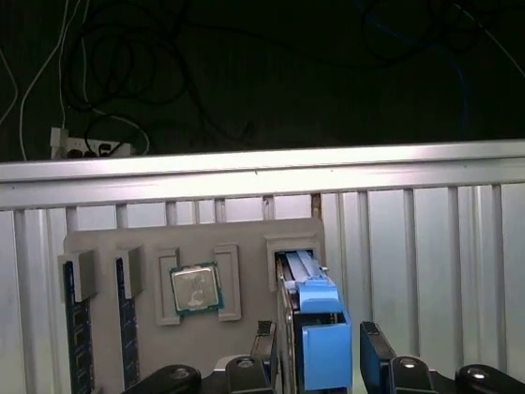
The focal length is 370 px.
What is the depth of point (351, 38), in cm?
114.3
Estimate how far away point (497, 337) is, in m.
0.325
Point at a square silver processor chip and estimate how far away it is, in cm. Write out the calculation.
Location: (197, 289)
Opposite edges: (173, 292), (218, 285)
Span in pixels = √((218 - 173)² + (292 - 285)²) = 46 px
Actual span ≈ 3.5 cm
Distance from the camera = focal length · actual span / span in pixels = 370 · 3.5 / 46 = 28.2 cm
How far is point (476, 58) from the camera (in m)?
1.176
